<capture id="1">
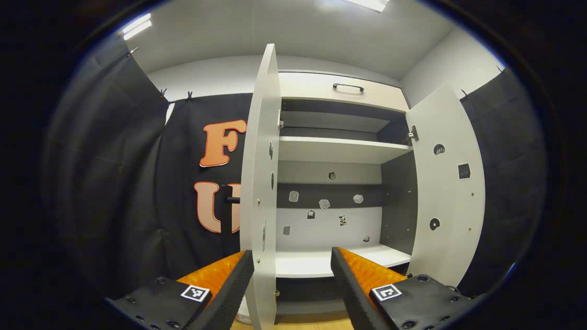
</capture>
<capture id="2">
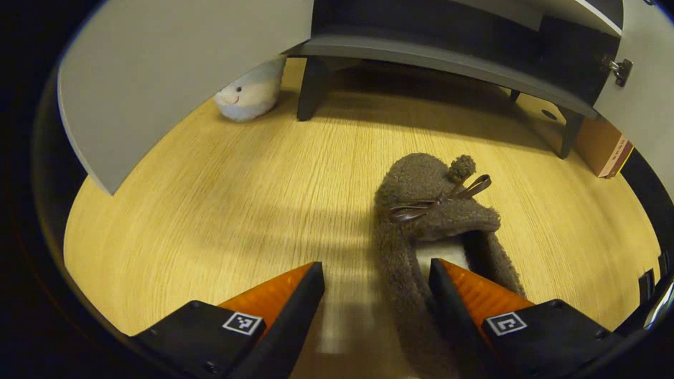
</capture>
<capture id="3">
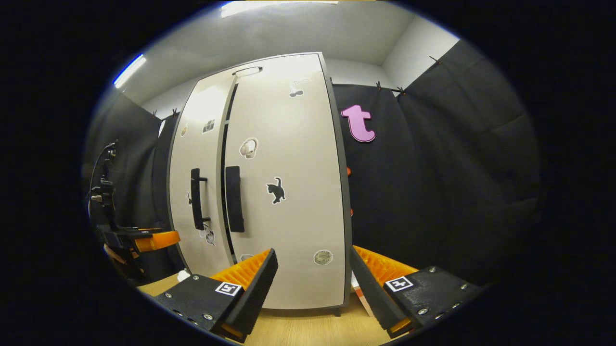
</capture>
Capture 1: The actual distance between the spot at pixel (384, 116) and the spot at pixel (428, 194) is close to 405 mm.
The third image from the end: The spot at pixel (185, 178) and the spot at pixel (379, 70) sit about 2982 mm from each other.
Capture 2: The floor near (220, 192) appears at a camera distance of 238 mm.
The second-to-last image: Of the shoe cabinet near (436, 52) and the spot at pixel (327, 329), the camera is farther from the shoe cabinet near (436, 52).
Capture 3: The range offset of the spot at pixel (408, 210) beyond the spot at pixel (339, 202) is 399 mm.
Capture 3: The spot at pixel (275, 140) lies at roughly 335 mm from the camera.
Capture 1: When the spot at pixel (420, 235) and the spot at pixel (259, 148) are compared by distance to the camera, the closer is the spot at pixel (259, 148).
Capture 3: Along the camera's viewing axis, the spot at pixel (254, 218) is 302 mm out.
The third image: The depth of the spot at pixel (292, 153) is 331 mm.
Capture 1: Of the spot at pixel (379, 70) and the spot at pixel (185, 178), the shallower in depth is the spot at pixel (185, 178).
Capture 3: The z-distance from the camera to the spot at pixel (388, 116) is 864 mm.
